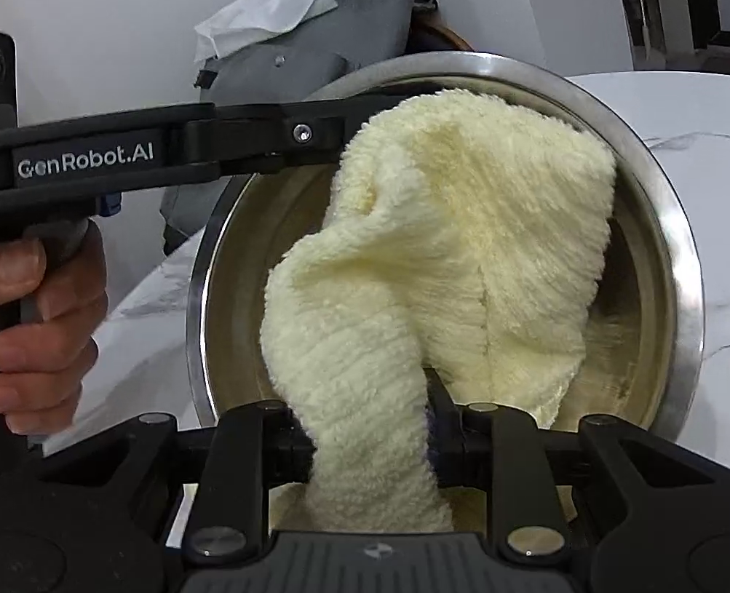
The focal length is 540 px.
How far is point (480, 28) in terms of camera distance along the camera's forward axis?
22.79 inches

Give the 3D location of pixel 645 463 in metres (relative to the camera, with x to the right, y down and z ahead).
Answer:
(0.044, 0.028, 0.075)

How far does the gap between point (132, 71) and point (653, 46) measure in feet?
6.49

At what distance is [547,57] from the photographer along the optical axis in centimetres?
55.9

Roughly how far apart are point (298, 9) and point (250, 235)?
530 mm

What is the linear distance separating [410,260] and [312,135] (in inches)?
2.11

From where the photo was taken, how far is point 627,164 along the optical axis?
114mm

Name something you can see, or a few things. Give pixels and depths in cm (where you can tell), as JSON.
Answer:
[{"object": "steel bowl", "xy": [674, 229], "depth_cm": 11.0}, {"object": "grey bag", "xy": [357, 11], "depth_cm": 54.3}, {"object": "pale yellow cloth", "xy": [459, 229]}]

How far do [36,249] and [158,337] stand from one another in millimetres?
162

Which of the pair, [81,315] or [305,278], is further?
[81,315]

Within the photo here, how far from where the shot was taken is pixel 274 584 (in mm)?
51

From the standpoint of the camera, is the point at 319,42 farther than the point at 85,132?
Yes

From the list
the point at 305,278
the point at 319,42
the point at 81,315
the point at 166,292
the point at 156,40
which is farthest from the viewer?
the point at 156,40

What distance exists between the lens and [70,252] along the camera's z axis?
169mm

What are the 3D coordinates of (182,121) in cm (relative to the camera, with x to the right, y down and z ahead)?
(-4.7, -4.4, 12.6)

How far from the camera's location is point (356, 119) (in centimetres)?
15.0

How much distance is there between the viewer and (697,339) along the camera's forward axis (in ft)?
0.36

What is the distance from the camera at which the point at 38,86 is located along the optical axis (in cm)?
62.2
